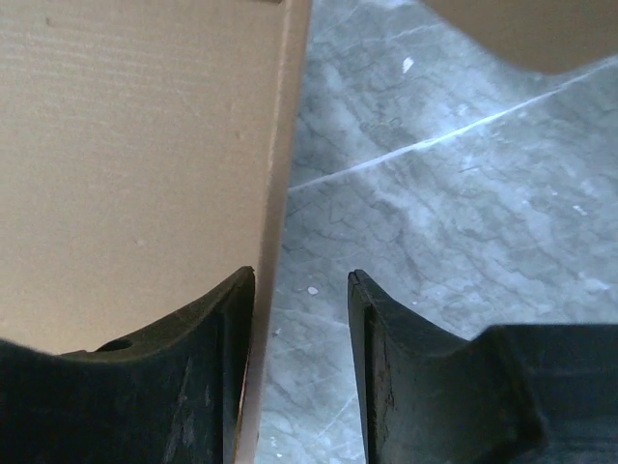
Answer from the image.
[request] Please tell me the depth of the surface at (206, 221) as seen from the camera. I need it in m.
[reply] 0.167m.
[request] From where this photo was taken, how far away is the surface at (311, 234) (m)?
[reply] 0.175m.
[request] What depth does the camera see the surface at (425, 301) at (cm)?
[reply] 18.3cm.
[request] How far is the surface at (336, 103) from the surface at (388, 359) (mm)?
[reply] 117mm.
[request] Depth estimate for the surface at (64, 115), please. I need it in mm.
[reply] 158mm.
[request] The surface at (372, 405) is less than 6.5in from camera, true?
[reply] Yes.
